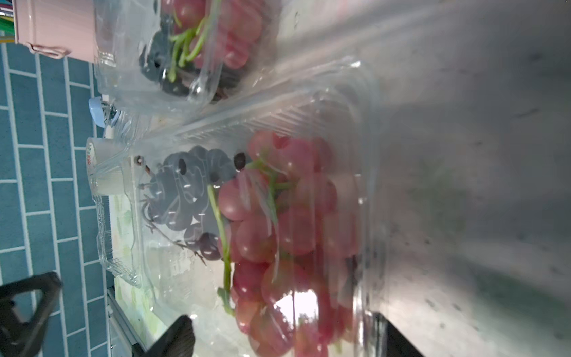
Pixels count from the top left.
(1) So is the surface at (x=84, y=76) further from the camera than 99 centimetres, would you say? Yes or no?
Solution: no
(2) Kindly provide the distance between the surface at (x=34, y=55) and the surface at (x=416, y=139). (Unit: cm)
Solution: ~65.6 centimetres
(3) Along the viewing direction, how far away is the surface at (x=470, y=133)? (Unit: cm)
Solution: ~10.4 centimetres
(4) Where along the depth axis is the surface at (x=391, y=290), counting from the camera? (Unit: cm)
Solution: ~12.5 centimetres
